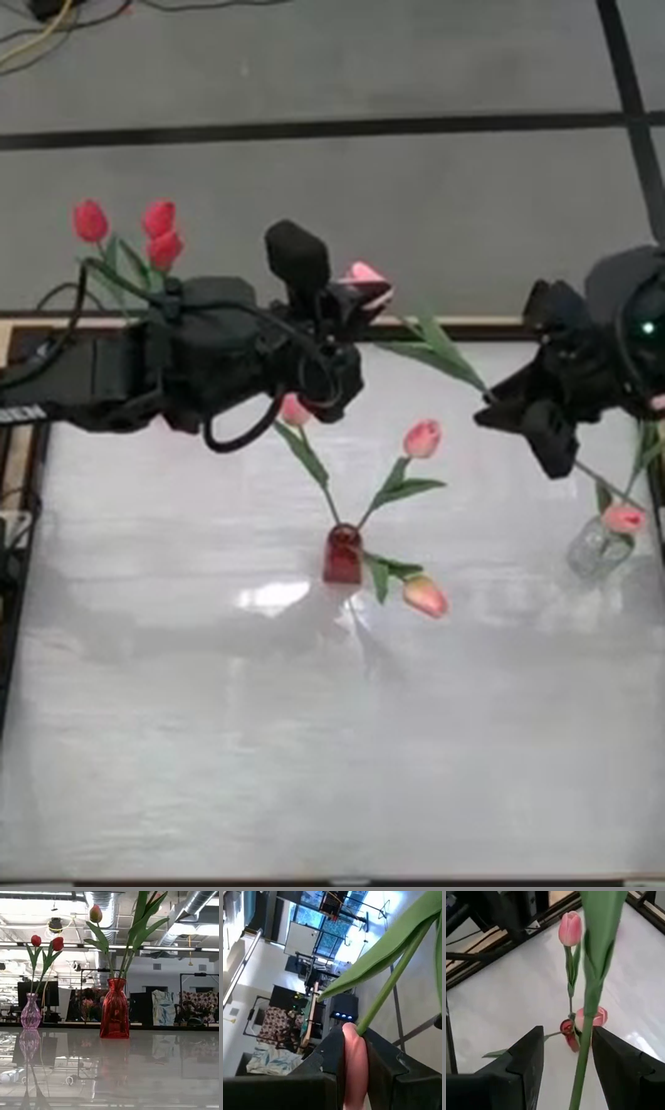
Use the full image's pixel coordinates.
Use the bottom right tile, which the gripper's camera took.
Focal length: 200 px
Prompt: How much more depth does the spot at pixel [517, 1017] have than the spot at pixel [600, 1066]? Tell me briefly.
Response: 511 mm, approximately.

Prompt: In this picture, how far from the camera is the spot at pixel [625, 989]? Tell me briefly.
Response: Depth: 531 mm.

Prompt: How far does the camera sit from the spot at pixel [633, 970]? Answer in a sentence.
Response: It's roughly 546 mm from the lens.

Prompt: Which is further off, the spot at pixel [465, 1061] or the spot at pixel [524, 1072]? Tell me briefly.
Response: the spot at pixel [465, 1061]

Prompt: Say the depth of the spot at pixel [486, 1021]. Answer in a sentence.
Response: It's roughly 632 mm from the lens.

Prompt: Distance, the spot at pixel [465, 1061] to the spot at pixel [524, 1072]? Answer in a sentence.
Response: I'd say 619 mm.

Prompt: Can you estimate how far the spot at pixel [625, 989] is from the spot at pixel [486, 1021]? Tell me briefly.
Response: approx 434 mm

